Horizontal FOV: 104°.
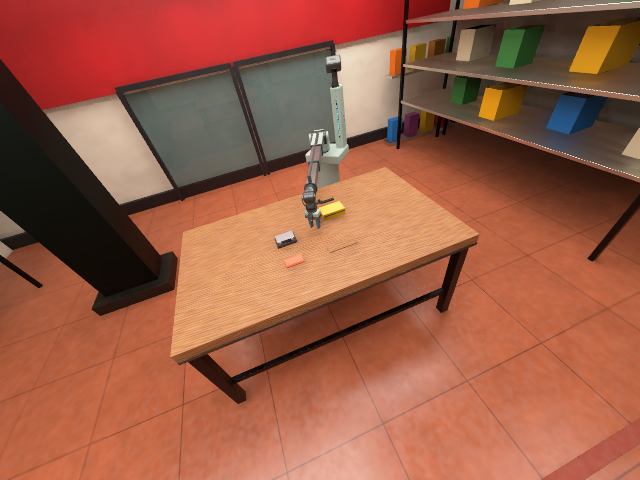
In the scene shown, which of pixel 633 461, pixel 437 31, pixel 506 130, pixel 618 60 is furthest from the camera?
pixel 437 31

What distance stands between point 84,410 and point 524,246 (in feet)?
12.405

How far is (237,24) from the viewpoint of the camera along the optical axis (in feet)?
9.793

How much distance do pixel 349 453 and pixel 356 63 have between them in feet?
14.736

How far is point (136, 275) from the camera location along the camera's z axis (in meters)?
2.417

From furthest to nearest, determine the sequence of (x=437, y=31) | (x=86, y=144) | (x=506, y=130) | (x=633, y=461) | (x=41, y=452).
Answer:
(x=437, y=31) > (x=86, y=144) > (x=506, y=130) > (x=41, y=452) > (x=633, y=461)

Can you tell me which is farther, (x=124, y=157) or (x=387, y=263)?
(x=124, y=157)

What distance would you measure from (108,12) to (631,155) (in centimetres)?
481.2

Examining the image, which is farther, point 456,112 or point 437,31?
point 437,31

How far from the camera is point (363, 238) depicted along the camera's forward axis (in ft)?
5.015

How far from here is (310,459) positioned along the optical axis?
1.420 meters

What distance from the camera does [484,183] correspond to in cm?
311.5

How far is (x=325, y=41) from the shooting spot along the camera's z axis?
132.70 inches

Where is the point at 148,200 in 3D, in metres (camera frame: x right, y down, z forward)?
(-2.607, -0.600, 3.821)

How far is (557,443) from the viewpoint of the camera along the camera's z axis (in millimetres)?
1321

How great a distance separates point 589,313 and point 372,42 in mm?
4032

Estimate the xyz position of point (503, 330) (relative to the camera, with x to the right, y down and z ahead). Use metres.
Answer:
(1.303, 0.642, 1.785)

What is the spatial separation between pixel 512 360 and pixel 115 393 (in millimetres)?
2796

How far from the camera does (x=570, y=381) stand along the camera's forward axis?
151.0 centimetres

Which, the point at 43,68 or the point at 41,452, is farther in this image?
the point at 43,68

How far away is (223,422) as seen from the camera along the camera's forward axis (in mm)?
1617

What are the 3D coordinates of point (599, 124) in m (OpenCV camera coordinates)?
(2.548, -1.053, 2.292)

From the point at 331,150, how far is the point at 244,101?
6.103 feet
